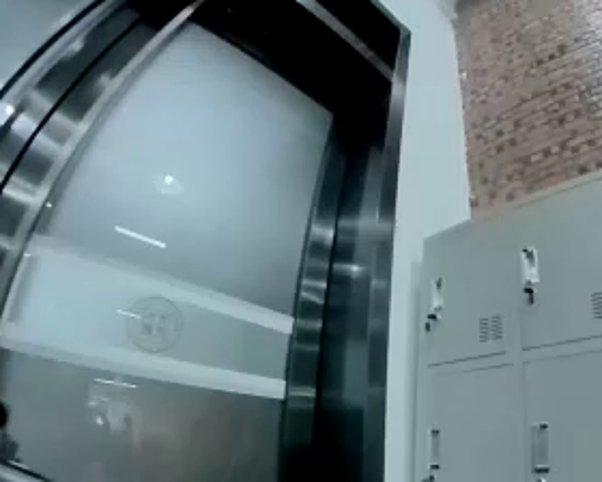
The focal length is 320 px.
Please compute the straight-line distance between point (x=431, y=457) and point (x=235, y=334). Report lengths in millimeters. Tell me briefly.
The distance of point (x=431, y=457) from point (x=235, y=334) is about 604 millimeters.
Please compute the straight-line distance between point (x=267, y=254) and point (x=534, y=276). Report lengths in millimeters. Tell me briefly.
The distance of point (x=267, y=254) from point (x=534, y=276) is about 744 millimeters.
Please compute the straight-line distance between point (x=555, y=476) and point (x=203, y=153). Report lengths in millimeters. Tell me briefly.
The distance of point (x=555, y=476) from point (x=203, y=153) is about 1248 millimeters.
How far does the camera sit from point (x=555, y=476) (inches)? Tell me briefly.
Measured from the camera, point (x=555, y=476) is 14.5 inches away.
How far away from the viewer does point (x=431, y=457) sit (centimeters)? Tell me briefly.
From the lens, point (x=431, y=457) is about 63.6 centimeters away.
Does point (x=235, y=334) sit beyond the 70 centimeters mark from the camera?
yes
